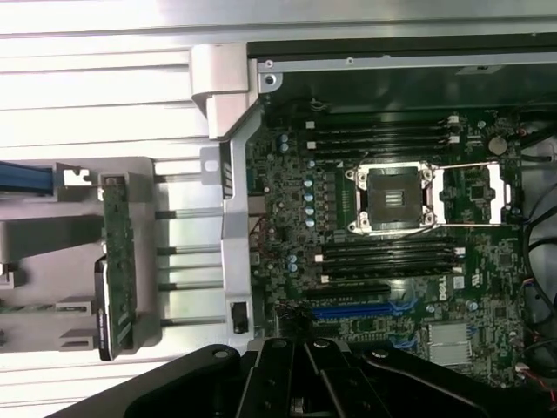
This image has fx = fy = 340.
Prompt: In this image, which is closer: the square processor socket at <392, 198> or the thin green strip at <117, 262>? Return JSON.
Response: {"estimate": "thin green strip"}

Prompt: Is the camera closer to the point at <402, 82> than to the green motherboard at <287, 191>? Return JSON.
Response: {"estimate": true}

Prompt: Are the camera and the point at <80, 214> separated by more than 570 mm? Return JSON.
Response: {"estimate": false}

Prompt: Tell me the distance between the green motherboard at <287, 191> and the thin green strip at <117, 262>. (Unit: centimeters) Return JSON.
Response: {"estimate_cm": 17.7}

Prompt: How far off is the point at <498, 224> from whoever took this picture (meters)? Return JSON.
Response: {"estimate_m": 0.321}

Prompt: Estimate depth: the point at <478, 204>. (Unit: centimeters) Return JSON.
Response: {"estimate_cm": 36.7}

